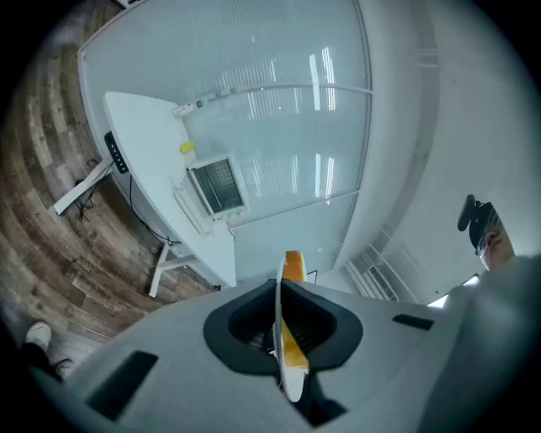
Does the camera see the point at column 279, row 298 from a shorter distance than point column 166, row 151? Yes
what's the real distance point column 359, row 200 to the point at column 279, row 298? Roughly 1887 mm
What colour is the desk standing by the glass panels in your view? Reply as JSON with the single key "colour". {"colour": "white"}
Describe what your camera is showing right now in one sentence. A fisheye view, tilted on its side, shows my dark gripper over a pale surface holding something with a yellow-orange part, with a white desk, a monitor, frosted glass panels and a wood-plank floor beyond.
